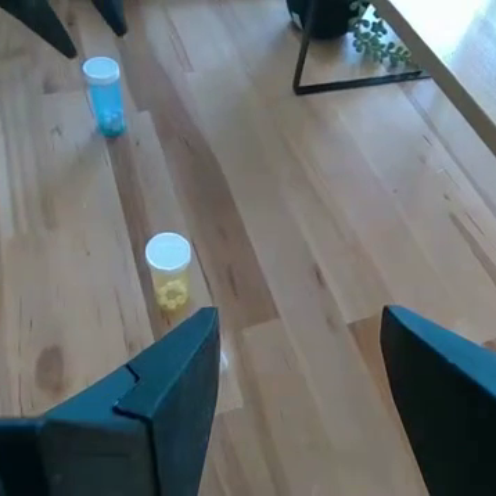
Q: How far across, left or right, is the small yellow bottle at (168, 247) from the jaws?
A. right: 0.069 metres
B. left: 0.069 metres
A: B.
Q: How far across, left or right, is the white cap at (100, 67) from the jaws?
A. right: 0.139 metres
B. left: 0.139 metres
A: B.
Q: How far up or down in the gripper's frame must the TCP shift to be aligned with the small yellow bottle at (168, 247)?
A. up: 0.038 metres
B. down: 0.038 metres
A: B.
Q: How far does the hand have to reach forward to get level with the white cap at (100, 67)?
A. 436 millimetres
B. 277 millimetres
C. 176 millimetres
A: B.
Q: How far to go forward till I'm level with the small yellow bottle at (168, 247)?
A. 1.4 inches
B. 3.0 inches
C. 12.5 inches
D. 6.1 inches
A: D.
